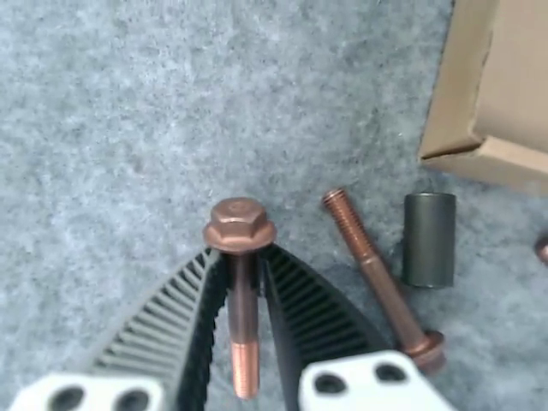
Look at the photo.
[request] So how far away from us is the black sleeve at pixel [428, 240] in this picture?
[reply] 147 millimeters
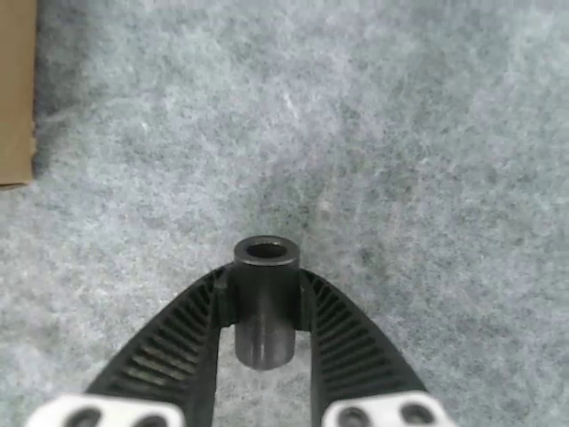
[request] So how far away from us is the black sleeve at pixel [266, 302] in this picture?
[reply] 114 millimeters
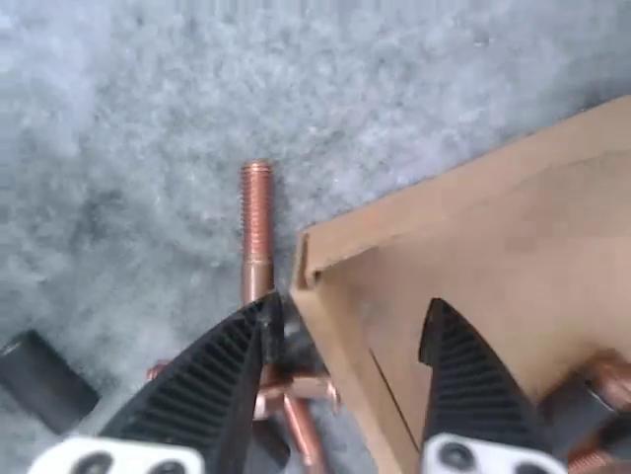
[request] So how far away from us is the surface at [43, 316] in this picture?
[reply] 164 millimeters
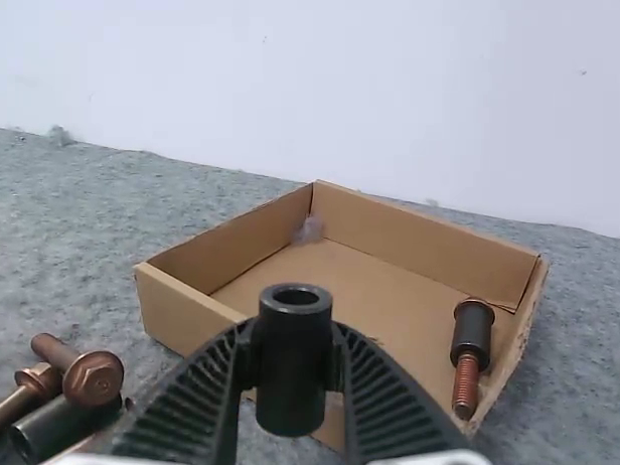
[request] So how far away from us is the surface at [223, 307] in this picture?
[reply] 183 millimeters
